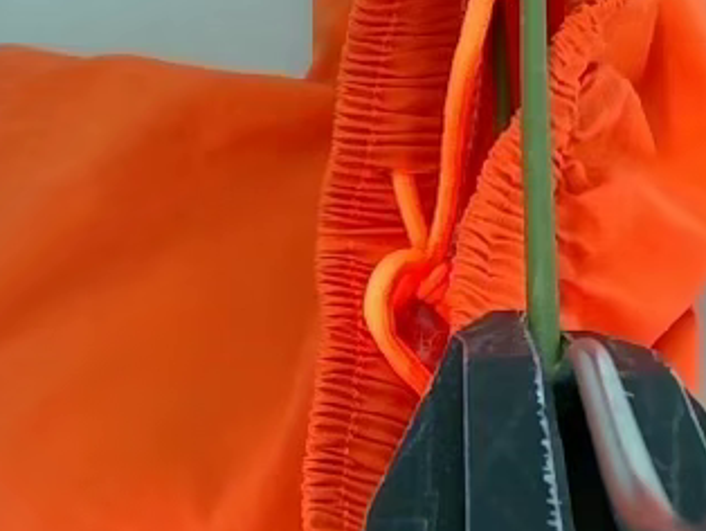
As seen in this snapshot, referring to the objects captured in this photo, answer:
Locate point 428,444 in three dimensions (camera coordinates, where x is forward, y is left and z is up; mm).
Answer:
(70, -6, -14)

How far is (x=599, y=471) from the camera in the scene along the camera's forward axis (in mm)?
67

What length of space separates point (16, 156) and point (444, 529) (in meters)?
0.21

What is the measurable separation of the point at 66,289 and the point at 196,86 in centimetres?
6.1

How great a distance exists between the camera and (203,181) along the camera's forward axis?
22.9 cm

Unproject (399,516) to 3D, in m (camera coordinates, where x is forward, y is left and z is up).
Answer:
(0.065, -0.003, -0.018)

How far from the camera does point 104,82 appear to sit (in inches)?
10.14

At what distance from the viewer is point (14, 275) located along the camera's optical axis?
22.8cm

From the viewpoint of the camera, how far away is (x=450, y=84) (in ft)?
0.38

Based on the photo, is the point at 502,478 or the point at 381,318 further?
the point at 381,318

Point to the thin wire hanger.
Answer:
[536,93]

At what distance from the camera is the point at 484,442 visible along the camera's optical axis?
0.07 meters

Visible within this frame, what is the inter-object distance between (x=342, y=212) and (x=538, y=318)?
4.4 cm

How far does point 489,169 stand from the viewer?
0.365ft

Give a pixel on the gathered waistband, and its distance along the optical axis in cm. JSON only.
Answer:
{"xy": [450, 205], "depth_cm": 11.8}

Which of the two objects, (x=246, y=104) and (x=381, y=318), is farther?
(x=246, y=104)

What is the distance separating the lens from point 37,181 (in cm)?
23.6

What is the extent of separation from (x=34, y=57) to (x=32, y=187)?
0.09 m

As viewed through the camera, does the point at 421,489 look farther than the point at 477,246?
No
